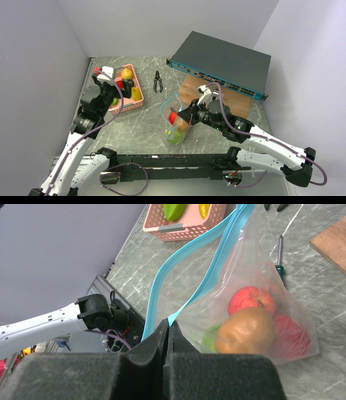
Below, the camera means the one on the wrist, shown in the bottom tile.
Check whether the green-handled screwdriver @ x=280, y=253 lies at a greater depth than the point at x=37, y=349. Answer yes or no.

no

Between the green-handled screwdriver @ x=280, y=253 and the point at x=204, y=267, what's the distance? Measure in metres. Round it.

I'd say 0.17 metres.

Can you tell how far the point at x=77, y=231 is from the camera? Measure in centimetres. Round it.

About 62 centimetres.

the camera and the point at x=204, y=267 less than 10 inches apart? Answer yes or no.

no

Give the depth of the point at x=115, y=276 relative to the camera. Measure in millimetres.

It's 670 millimetres away.

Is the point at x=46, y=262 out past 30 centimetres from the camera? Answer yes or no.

yes

